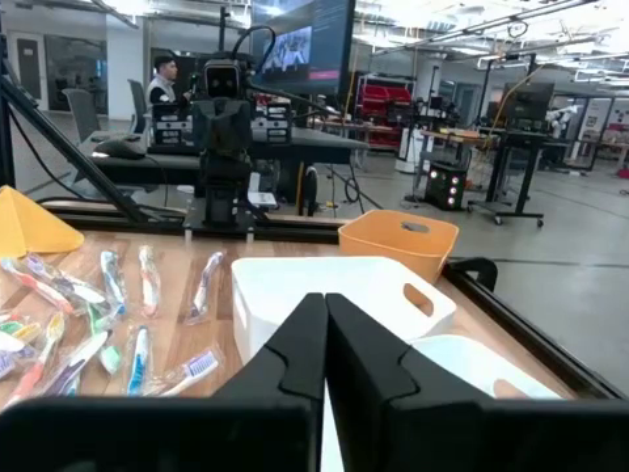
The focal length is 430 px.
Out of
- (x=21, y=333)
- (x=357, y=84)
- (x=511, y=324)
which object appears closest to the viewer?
(x=21, y=333)

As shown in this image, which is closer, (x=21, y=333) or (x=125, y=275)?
(x=21, y=333)

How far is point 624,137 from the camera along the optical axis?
18.950ft

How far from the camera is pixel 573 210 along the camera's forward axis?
216.00 inches

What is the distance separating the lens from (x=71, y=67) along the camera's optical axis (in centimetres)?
452.9

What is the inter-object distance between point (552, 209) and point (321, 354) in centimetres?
616.8

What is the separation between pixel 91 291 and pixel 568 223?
5691mm

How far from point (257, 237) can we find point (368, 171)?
4.633 metres

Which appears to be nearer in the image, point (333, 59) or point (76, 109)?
point (333, 59)

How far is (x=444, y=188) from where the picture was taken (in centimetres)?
493.5

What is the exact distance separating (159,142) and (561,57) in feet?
20.566

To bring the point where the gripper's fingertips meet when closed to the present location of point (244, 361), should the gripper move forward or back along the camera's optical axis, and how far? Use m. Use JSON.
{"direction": "forward", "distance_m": 0.291}

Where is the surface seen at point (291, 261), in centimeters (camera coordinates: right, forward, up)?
(-2.6, 47.6, -2.9)

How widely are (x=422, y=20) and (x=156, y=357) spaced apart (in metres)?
5.869

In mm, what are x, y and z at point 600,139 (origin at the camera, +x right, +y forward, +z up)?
(3679, 5732, 1242)

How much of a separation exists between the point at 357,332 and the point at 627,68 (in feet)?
22.828

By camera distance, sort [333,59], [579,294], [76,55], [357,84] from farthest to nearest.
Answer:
[357,84] > [76,55] > [579,294] > [333,59]

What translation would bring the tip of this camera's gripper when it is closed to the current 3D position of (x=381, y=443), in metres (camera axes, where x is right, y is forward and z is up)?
(0.007, -0.047, -0.011)

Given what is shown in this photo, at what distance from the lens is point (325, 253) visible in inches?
29.35

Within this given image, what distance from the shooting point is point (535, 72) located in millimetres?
5371

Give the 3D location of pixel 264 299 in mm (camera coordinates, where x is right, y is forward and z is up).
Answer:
(-57, 474, -71)

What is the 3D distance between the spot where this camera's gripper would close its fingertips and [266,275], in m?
0.365

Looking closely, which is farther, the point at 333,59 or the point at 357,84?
the point at 357,84

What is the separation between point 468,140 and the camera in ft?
16.295

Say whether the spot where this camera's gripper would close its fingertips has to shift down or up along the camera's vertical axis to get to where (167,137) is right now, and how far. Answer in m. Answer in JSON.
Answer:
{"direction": "up", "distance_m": 0.157}

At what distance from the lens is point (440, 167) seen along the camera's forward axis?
4.897 m

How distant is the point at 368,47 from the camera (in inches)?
212.96
